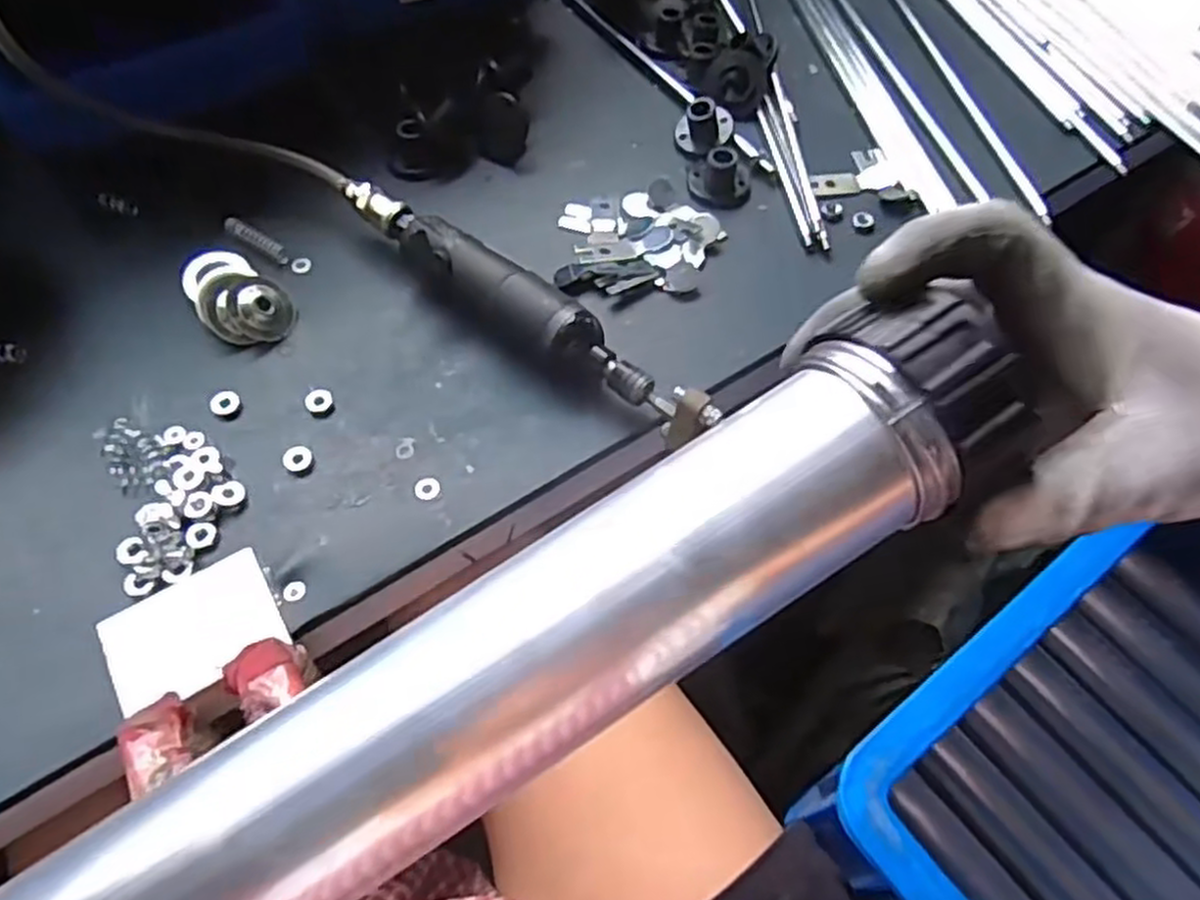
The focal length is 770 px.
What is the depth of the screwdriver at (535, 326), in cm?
45.1
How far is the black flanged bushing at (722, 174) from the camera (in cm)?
53.0
